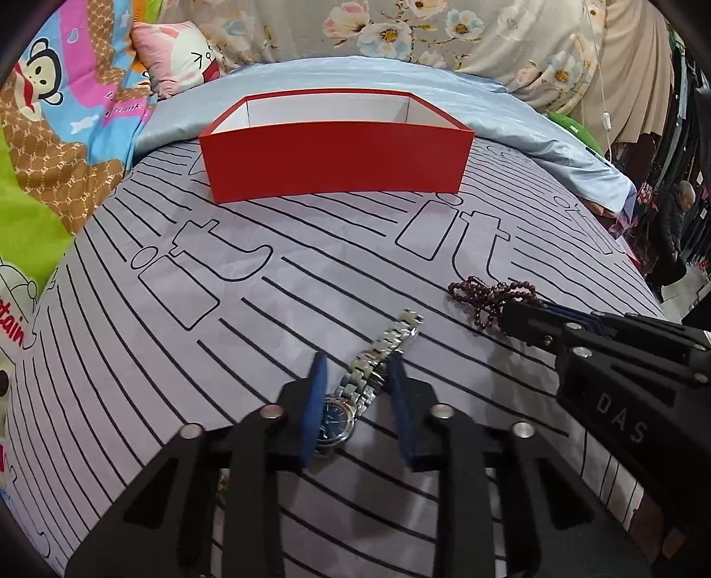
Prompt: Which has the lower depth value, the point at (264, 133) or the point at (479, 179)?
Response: point at (264, 133)

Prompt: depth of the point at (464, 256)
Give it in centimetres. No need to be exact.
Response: 18

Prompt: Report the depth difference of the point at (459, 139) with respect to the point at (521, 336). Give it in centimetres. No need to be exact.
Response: 8

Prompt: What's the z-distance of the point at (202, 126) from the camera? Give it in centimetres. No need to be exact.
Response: 31

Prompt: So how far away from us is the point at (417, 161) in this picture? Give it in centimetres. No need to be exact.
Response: 21

